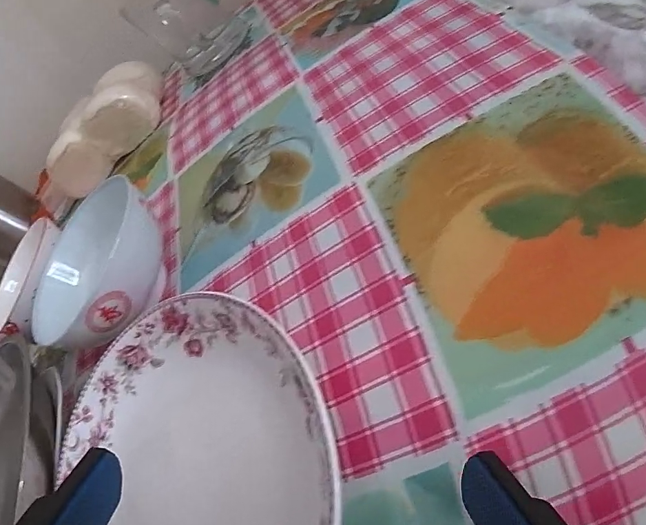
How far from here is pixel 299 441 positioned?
0.136 m

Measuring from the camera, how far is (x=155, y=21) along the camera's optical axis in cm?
33.8

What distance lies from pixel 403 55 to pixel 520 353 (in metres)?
0.182

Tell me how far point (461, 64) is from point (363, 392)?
17.0cm

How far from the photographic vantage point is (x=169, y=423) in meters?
0.182

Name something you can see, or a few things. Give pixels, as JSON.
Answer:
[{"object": "pale blue bowl", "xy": [98, 274]}]

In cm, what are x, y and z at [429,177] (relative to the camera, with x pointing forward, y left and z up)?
(17.2, -4.5, 3.6)

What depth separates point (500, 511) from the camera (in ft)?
0.255

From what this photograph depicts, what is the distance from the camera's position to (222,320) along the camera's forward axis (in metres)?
0.170

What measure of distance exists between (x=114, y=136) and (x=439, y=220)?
1.167 feet

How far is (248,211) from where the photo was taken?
232mm

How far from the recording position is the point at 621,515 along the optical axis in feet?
0.257

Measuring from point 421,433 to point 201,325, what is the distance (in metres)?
0.105

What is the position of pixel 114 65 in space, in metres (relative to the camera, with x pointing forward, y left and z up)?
(0.507, 0.286, 0.295)

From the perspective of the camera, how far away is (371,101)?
0.718 ft

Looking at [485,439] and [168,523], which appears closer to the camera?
[485,439]

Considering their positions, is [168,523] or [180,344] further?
[180,344]

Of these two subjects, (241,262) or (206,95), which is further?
(206,95)
